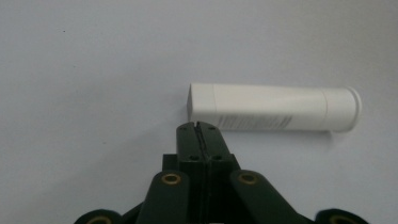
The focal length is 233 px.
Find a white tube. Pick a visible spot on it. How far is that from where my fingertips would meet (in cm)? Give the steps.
Where the fingertips would meet: pixel (191, 143), depth ≈ 11.4 cm
White tube: pixel (273, 108), depth ≈ 12.7 cm
Ahead = object depth - fingertip depth = 12.7 - 11.4 = 1.3 cm
Right of the fingertips ≈ 4.6 cm
Down from the fingertips ≈ -1.8 cm
Straight-line distance = sqrt(ahead^2 + right^2 + down^2) = sqrt(1.3^2 + 4.6^2 + (-1.8)^2) = 5.1 cm
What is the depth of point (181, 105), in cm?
14.0
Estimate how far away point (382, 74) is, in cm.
17.0
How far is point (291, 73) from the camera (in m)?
0.163
